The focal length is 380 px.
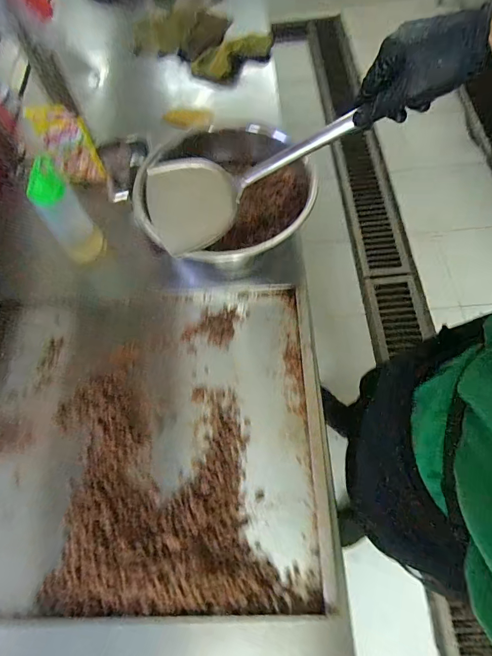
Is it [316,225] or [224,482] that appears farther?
[316,225]

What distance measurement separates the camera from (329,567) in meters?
0.546

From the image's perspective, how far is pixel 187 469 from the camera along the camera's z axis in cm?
61.9

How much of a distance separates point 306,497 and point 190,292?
1.390 feet

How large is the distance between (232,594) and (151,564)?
0.401ft

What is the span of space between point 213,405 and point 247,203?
385 mm

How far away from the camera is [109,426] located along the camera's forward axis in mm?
652

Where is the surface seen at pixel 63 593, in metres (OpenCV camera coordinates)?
(-0.264, 0.385, 0.551)

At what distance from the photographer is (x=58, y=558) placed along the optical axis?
1.905ft

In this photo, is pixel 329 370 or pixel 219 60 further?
pixel 329 370

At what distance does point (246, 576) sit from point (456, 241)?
175.7 centimetres

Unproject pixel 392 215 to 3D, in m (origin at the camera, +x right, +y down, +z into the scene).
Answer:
(0.708, -0.544, 1.846)

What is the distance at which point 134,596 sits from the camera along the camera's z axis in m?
0.528

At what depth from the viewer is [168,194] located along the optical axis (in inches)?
21.06

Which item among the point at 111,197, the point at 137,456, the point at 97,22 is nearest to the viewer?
the point at 137,456

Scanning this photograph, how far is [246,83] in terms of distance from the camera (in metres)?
1.192

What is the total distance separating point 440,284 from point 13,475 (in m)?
1.786

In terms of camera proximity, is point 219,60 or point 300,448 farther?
point 219,60

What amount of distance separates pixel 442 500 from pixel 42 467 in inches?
24.01

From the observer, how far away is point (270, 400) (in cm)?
65.6

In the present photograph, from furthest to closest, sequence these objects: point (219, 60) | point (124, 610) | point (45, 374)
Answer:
point (219, 60), point (45, 374), point (124, 610)

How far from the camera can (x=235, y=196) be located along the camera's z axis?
1.750 feet

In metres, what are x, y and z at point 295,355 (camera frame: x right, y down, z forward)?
(0.089, 0.048, 0.678)
